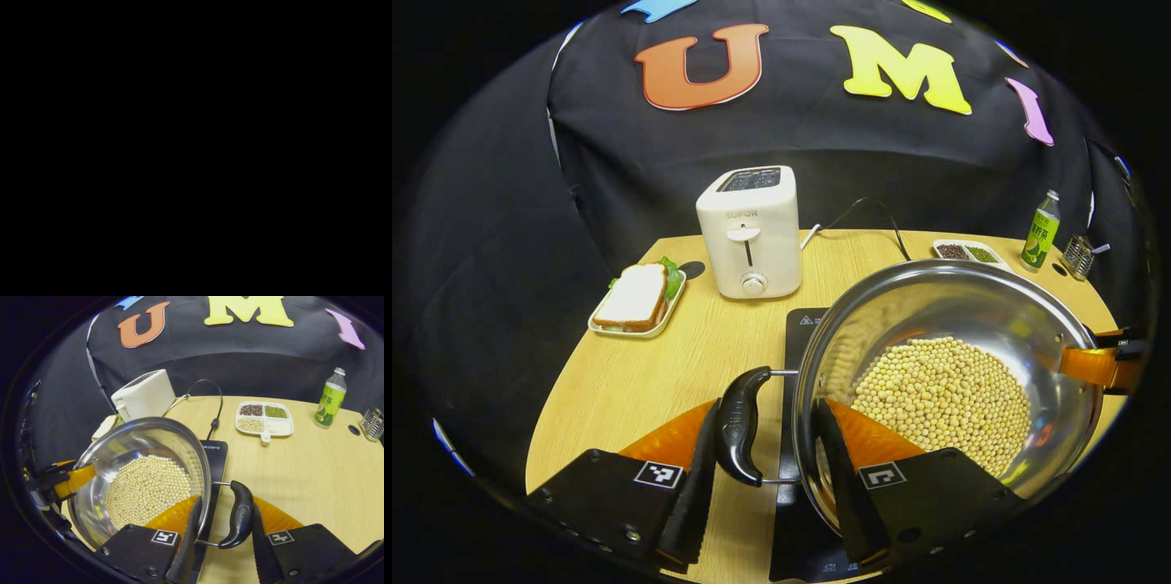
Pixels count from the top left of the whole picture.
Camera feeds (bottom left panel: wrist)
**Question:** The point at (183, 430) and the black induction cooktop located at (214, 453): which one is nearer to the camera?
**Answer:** the point at (183, 430)

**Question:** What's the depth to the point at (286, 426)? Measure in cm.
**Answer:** 30.1 cm

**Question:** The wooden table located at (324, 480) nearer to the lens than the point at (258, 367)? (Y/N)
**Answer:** Y

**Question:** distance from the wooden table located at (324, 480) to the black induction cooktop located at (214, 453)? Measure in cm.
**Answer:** 25.0 cm

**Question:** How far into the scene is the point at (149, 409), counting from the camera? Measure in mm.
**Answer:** 399 mm

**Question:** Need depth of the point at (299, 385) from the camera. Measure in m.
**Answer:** 0.421 m

